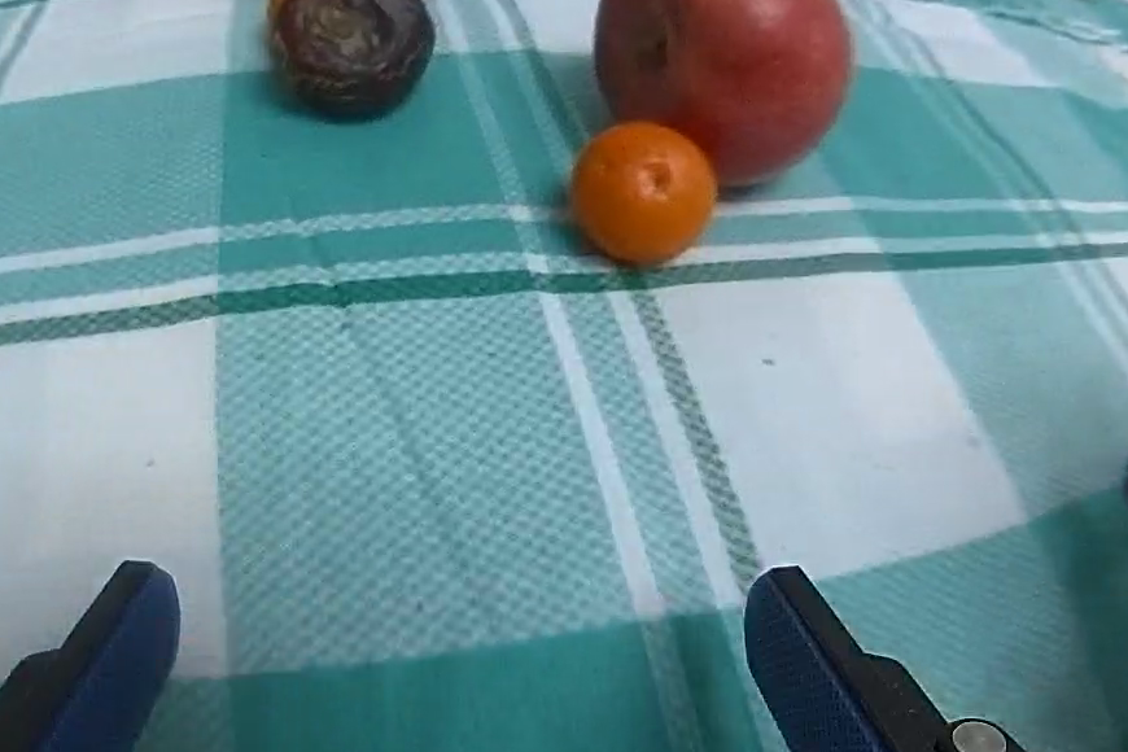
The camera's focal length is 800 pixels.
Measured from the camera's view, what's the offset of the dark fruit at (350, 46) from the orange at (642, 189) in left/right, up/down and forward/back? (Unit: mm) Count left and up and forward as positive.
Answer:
[+69, +46, +30]
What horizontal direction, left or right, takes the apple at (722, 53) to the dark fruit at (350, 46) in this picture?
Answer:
left
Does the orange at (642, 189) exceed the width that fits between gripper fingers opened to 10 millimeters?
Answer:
yes
